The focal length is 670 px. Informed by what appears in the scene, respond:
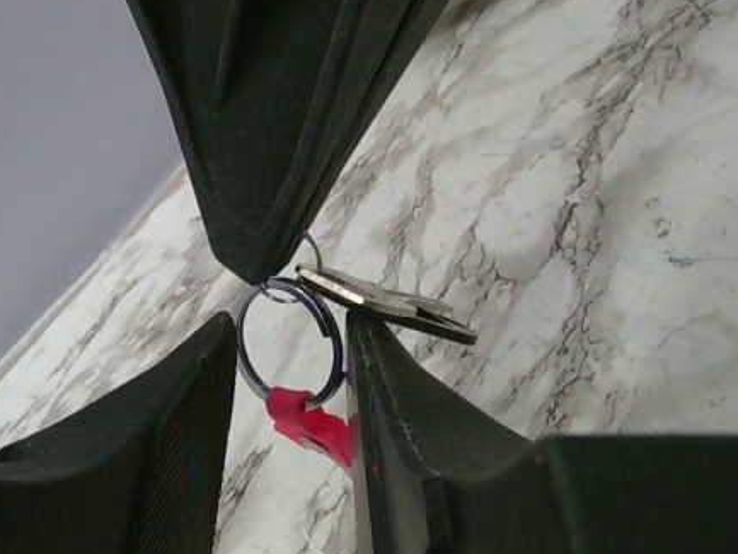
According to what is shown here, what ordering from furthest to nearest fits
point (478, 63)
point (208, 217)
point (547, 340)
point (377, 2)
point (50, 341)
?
point (50, 341) > point (478, 63) > point (547, 340) > point (208, 217) > point (377, 2)

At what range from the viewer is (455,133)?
40.6 cm

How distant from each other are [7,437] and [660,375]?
1.456ft

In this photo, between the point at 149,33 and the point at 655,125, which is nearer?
the point at 149,33

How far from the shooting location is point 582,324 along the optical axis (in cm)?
27.5

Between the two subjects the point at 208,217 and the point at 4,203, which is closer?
the point at 208,217

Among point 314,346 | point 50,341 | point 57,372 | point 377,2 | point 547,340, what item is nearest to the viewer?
point 377,2

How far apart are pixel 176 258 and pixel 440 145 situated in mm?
227

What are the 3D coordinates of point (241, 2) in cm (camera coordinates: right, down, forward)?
(-2.2, -4.7, 11.0)

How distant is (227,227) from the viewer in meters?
0.13

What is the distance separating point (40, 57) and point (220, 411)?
1.783 feet

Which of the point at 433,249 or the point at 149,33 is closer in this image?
the point at 149,33

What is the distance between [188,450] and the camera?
0.292ft

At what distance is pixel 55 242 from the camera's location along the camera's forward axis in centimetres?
59.2

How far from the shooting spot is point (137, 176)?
0.62 m

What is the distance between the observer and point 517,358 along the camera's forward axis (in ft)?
0.92

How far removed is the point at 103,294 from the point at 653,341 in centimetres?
43.4

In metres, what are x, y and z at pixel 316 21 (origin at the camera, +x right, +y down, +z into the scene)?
(-0.009, -0.043, 0.110)

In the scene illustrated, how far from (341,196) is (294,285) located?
0.29m

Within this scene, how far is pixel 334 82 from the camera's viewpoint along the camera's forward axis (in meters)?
0.11

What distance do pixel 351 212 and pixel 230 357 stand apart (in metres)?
0.30

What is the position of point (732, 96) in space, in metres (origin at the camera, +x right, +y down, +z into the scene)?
(0.163, -0.082, 0.307)

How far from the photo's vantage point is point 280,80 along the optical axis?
0.12 meters
